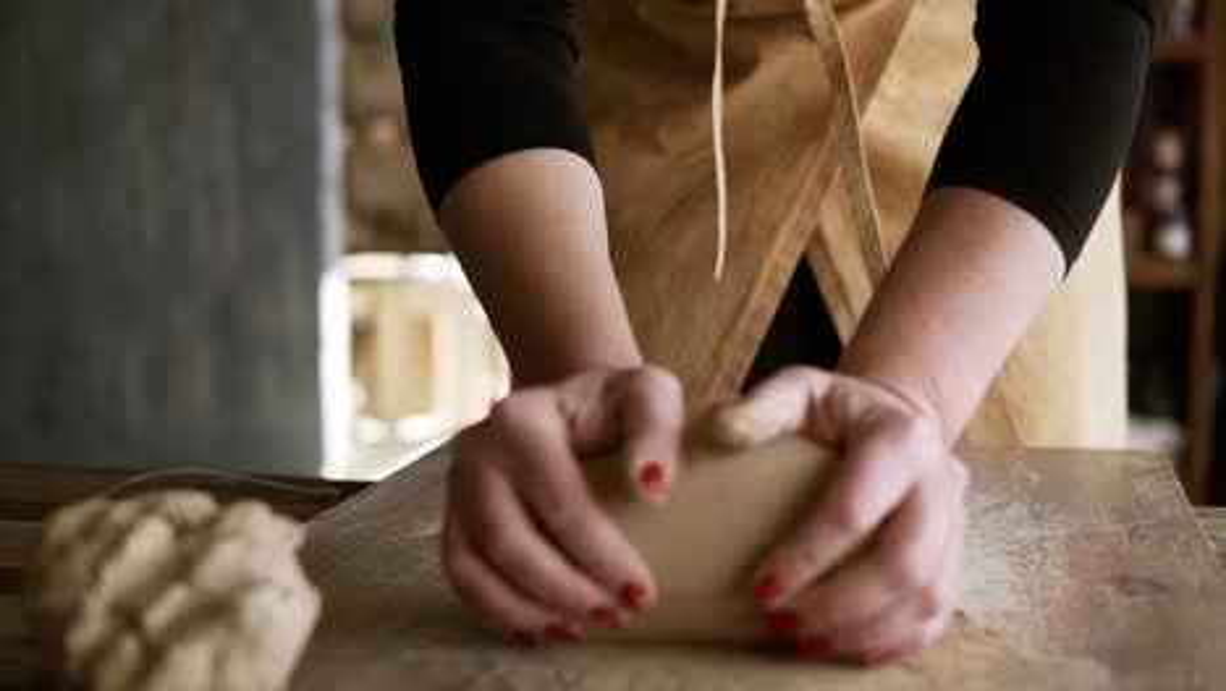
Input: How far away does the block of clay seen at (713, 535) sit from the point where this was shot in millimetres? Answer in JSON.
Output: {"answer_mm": 1012}
